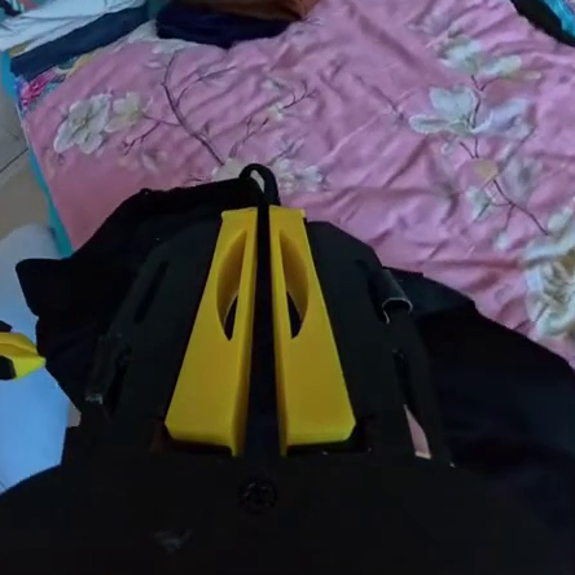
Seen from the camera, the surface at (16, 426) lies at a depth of 39.8 cm.
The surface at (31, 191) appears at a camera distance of 133.6 cm.
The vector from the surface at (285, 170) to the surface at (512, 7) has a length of 56.0 cm.
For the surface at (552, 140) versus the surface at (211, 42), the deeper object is the surface at (211, 42).
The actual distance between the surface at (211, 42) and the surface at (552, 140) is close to 57.9 cm.
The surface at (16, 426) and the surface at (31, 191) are 136.2 cm apart.
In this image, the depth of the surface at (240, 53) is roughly 51.8 cm.
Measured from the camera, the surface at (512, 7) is 47.1 cm away.
